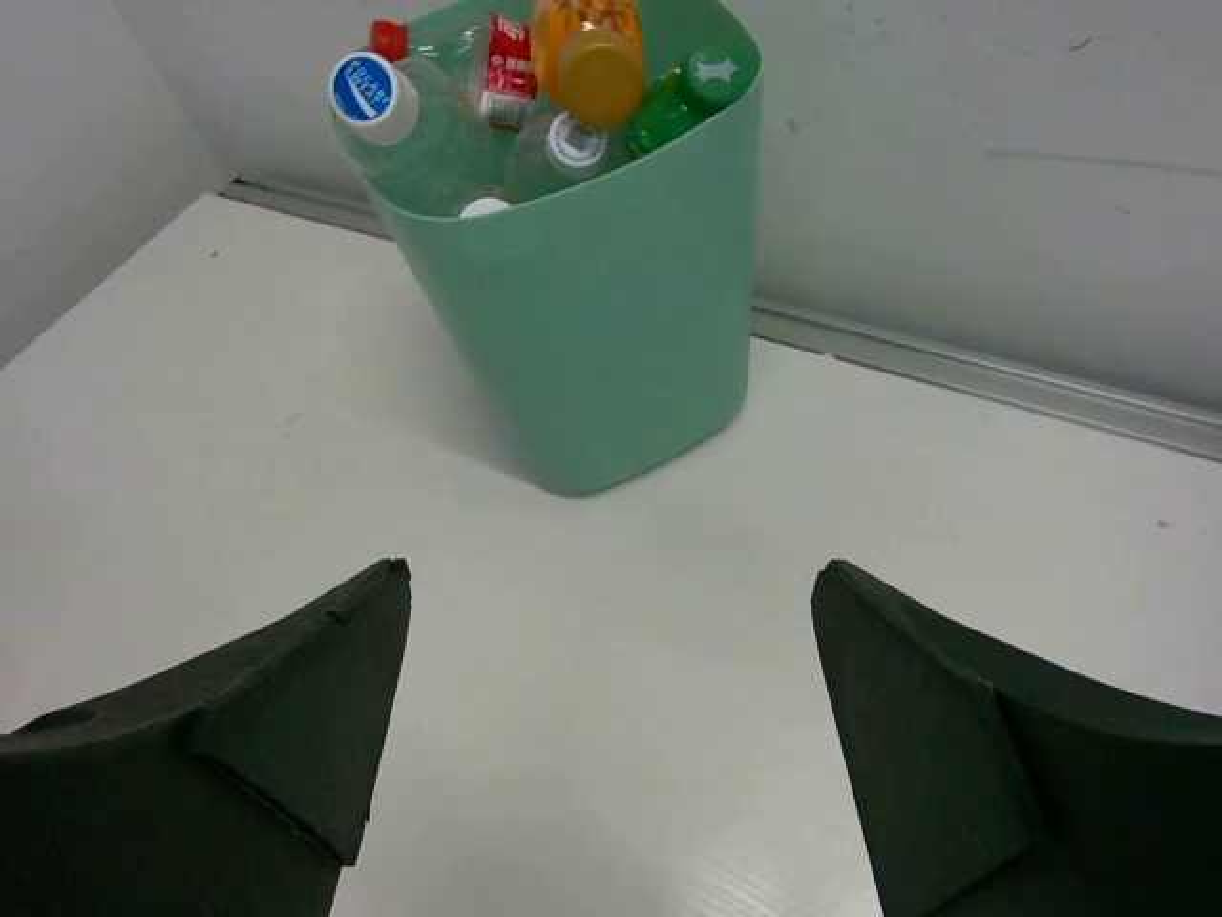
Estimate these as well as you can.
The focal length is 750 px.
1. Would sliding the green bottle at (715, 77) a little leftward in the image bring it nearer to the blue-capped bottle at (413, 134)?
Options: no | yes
yes
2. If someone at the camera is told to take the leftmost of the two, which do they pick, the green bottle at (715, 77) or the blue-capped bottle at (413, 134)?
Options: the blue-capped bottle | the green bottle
the blue-capped bottle
